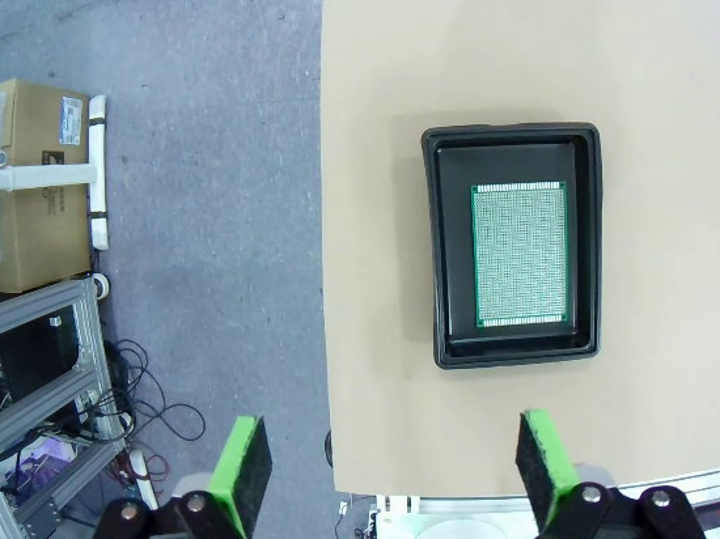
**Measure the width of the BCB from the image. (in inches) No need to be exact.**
3 inches

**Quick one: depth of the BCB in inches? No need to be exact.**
15 inches

